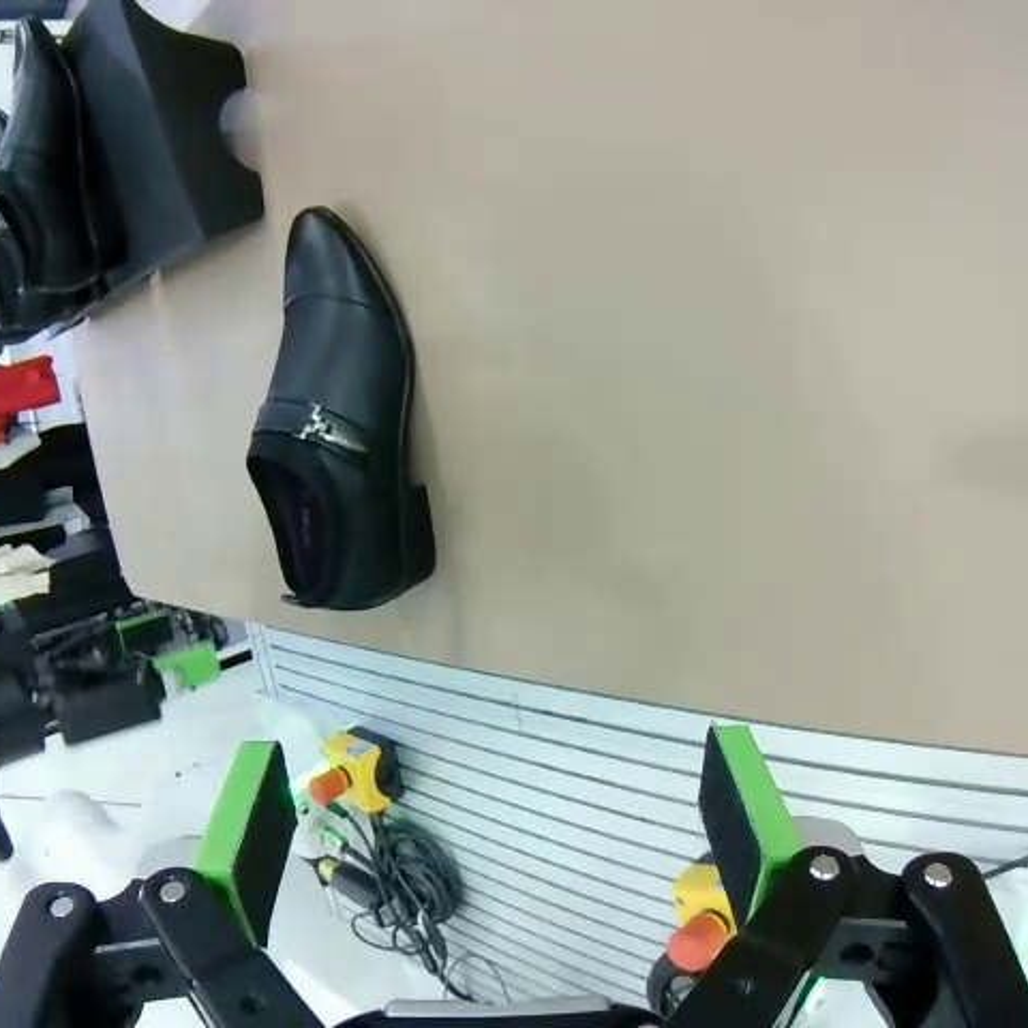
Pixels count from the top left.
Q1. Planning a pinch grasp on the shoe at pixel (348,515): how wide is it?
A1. 99 mm

